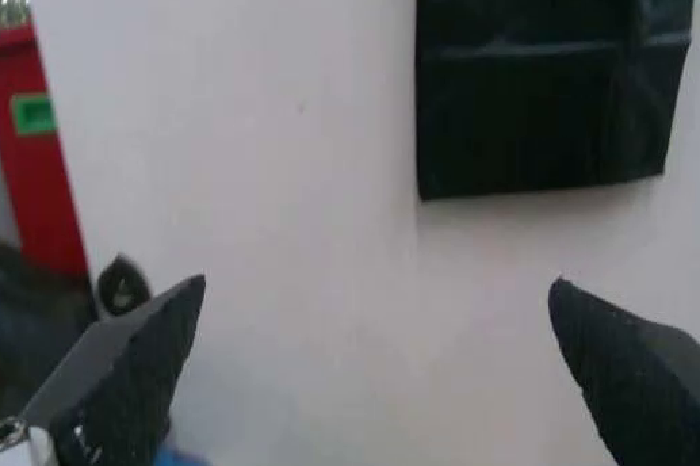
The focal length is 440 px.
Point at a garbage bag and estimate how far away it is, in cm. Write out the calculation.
Location: (549, 65)
Endpoints: (417, 81), (679, 81)
Size in pixels = 679 - 417 = 262 px
Physical size ~ 30.6 cm
Depth = focal length * physical size / size in pixels = 440 * 30.6 / 262 = 51.4 cm
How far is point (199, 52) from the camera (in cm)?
48.3
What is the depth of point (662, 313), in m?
0.608
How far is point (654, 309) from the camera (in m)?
0.606
